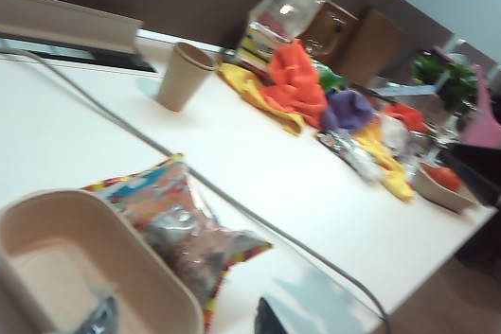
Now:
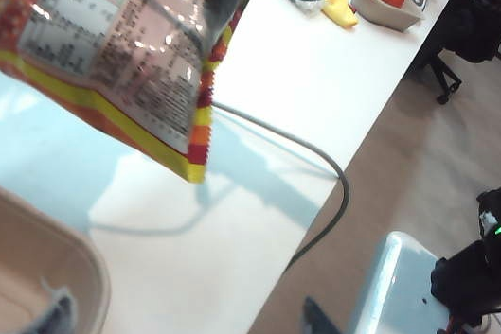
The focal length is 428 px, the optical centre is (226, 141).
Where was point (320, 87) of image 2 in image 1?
[374, 242]
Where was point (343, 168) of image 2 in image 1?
[387, 312]
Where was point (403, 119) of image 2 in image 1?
[470, 311]
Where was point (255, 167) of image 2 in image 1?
[311, 291]
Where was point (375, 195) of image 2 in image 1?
out of view
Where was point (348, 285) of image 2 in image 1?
out of view
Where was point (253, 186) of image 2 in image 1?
[308, 305]
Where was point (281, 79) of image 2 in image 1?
[340, 229]
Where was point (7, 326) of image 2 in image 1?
out of view
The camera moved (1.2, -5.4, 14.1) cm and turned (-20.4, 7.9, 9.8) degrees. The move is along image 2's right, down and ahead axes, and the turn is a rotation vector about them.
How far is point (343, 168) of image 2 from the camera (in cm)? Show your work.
In image 1: (387, 312)
Lens distortion: small
Corrected for the turn = (387, 312) rotated by (20.4, -7.9, -9.8) degrees = (326, 127)
Shift in y = 127 - 168 = -41 px
Pixels from centre = 127 - 141 = -14 px
Depth = (focal length × move down - pixels from centre × move ahead) / shift = (428 × (-5.4) - (-14) × 14.1) / (-41) = (-2311.2 - (-197.4)) / (-41) = -2113.8 / (-41) = 51.6 cm
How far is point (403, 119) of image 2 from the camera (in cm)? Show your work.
In image 1: (470, 311)
Lens distortion: small
Corrected for the turn = (470, 311) rotated by (20.4, -7.9, -9.8) degrees = (396, 112)
Shift in x = 396 - 403 = -7 px, too small to triangulate
Estimated depth ≈ 246.9 cm
